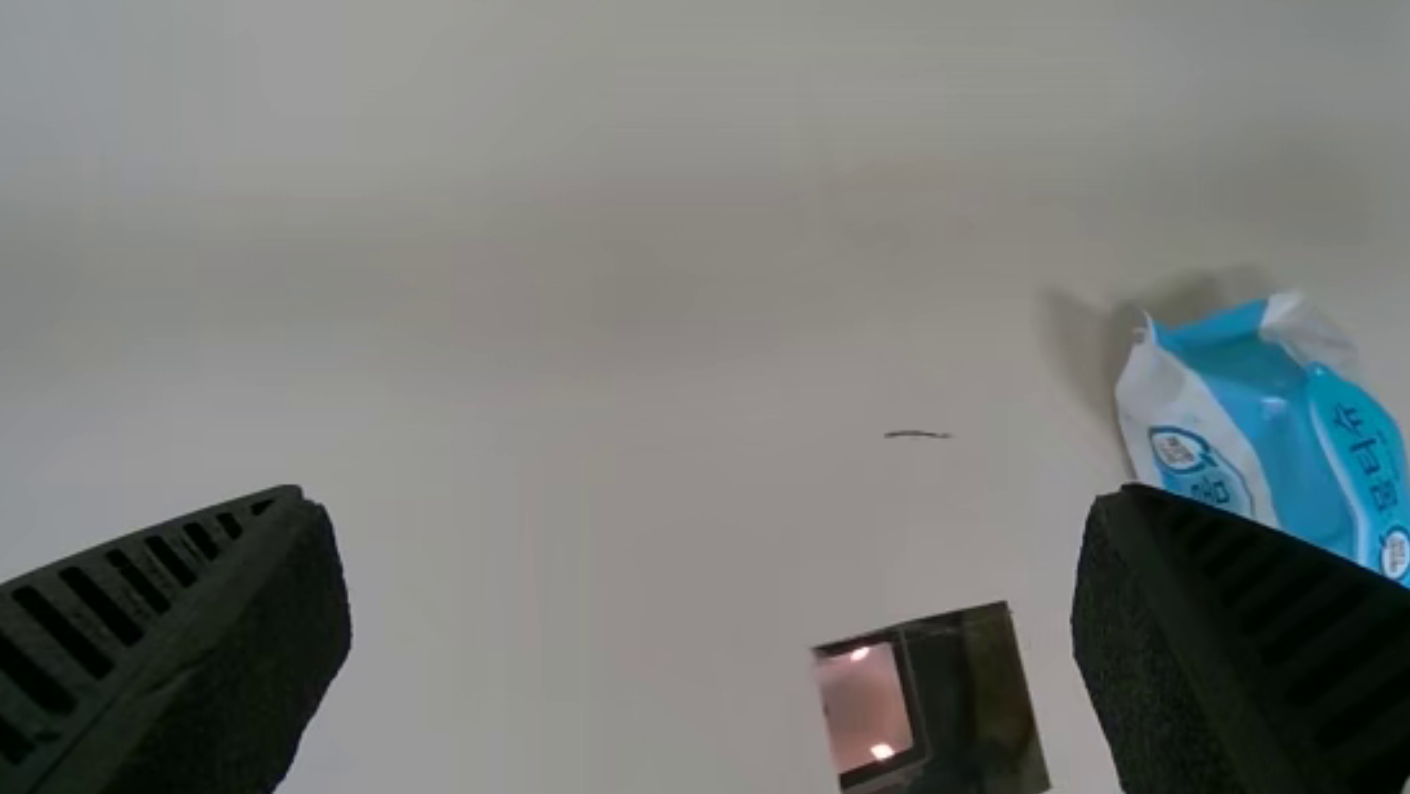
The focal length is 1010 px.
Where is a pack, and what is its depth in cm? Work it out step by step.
Position in the image: (1284, 444)
Opposite edges: (1129, 352), (1407, 462)
Span in pixels = sqrt((1407 - 1129)**2 + (462 - 352)**2) = 299 px
Real span ~ 8.8 cm
Distance = focal length * real span / span in pixels = 1010 * 8.8 / 299 = 29.7 cm
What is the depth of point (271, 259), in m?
0.25
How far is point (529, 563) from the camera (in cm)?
25.9
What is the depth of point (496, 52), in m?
0.29
